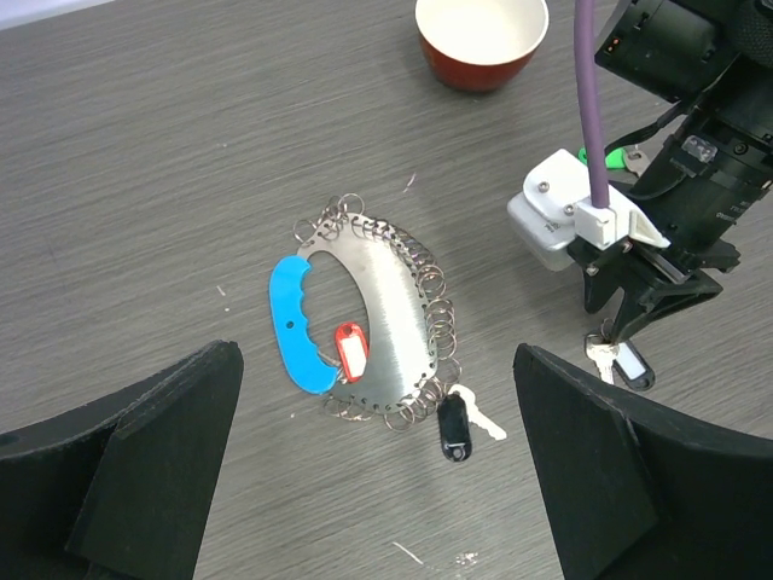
Pushing the green-tagged key at column 616, row 166 over toward the red-tagged key at column 350, row 337: right or left, camera view?
A) right
B) left
Answer:
B
If the photo were rotated 90 degrees clockwise, would the red-tagged key at column 350, row 337 appear below or above the green-tagged key at column 616, row 166?
A) below
B) above
Answer:
B
